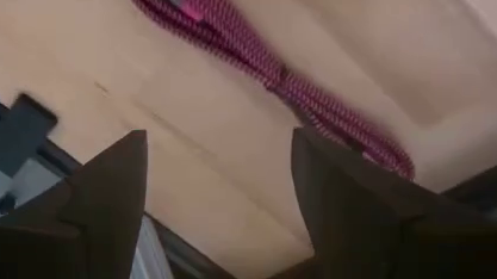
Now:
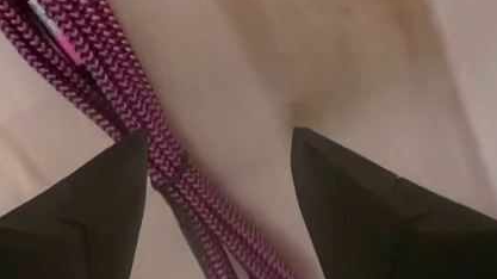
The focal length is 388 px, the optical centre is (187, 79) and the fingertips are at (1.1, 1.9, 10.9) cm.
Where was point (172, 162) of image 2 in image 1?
[276, 72]
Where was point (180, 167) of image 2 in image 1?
[283, 74]
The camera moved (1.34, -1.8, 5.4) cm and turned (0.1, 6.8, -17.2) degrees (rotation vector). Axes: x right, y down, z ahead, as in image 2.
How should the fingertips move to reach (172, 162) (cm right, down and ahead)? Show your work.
Match in image 1: (276, 72)
Lens distortion: small
Without the rotation = (276, 72) rotated by (-0.1, -6.8, 17.2) degrees = (227, 92)
Disparity in y = 92 - 162 = -70 px
Pixels from centre = 92 - 79 = 13 px
Depth = (focal length * move down - pixels from centre * move ahead) / disparity = (388 * (-1.8) - 13 * 5.4) / (-70) = (-698.4 - 70.2) / (-70) = -768.6 / (-70) = 11.0 cm
Right of the camera = (x - centre x) * depth / focal length = (172 - 187) * 11.0 / 388 = -0.4 cm
Down from the camera = (y - centre y) * depth / focal length = (162 - 79) * 11.0 / 388 = 2.4 cm
From the fingertips = (right, down, depth) - fingertips = (-0.4, 2.4, 11.0) - (1.1, 1.9, 10.9) = (-1.5, 0.5, 0.1) cm
Between the fingers? yes
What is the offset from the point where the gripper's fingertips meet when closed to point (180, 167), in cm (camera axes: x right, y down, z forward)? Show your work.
Match in image 1: (283, 74)
Lens distortion: small
Without the rotation = (283, 74) rotated by (-0.1, -6.8, 17.2) degrees = (233, 96)
Disparity in y = 96 - 167 = -71 px
Pixels from centre = 96 - 79 = 17 px
Depth = (focal length * move down - pixels from centre * move ahead) / disparity = (388 * (-1.8) - 17 * 5.4) / (-71) = (-698.4 - 91.8) / (-71) = -790.2 / (-71) = 11.1 cm
Right of the camera = (x - centre x) * depth / focal length = (180 - 187) * 11.1 / 388 = -0.2 cm
Down from the camera = (y - centre y) * depth / focal length = (167 - 79) * 11.1 / 388 = 2.5 cm
From the fingertips = (right, down, depth) - fingertips = (-0.2, 2.5, 11.1) - (1.1, 1.9, 10.9) = (-1.3, 0.6, 0.2) cm
Between the fingers? yes
